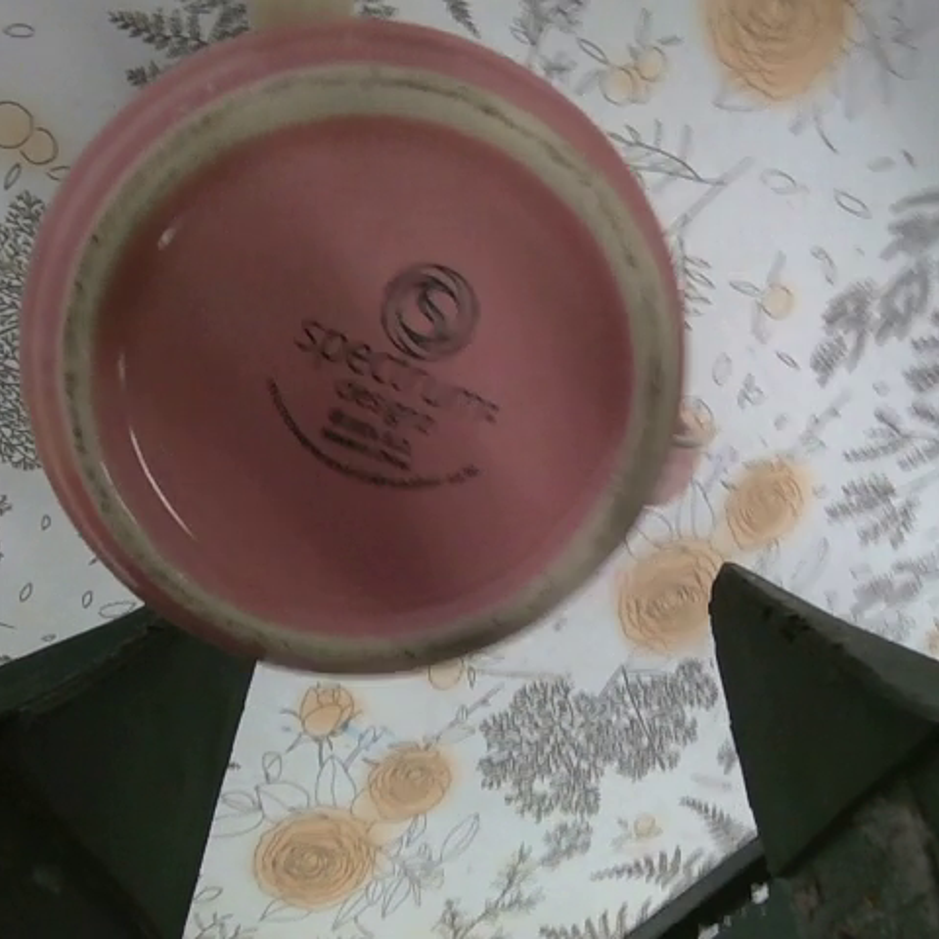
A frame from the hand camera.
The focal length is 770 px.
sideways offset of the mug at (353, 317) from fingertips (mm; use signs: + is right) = -15
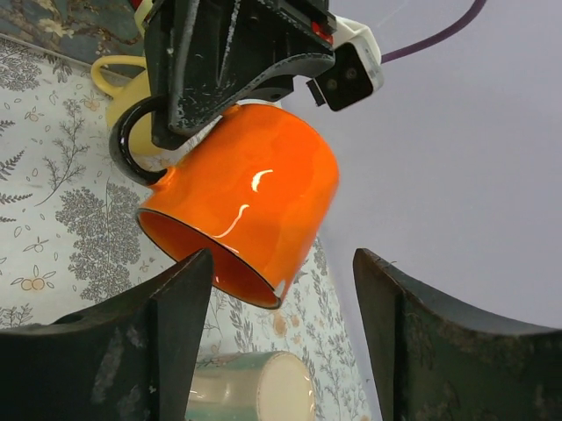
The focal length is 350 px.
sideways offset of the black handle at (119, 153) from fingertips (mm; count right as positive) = -67
